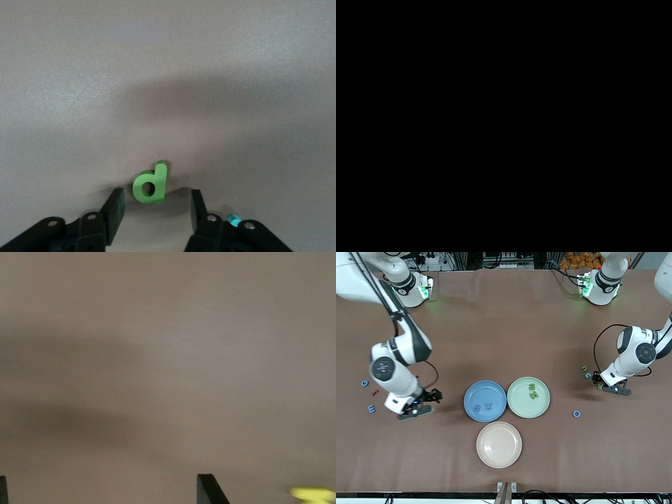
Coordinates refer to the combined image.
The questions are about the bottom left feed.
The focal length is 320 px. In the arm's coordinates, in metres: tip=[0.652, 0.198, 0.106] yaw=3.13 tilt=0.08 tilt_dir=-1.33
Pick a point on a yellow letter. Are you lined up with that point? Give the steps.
Yellow letter: pixel (315, 499)
Going straight down, the gripper lands at: (112, 427)
Offset right in the picture: about 0.173 m
Offset up in the picture: about -0.065 m
Picture right, in the arm's axes = (cos(yaw), sin(yaw)) = (cos(3.13), sin(3.13)) = (-1.000, 0.012)
Picture up, in the arm's axes = (-sin(yaw), cos(yaw)) = (-0.012, -1.000)
Move = offset right * picture right + offset up * picture up = 0.173 * (-1.000, 0.012) + (-0.065) * (-0.012, -1.000) = (-0.172, 0.067) m
New position = tip + move = (0.652, 0.198) + (-0.172, 0.067) = (0.480, 0.265) m
Length of the move = sqrt((-0.172)^2 + 0.067^2) = 0.185 m
Lined up (within 0.02 m)? 0.185 >= 0.02, so no
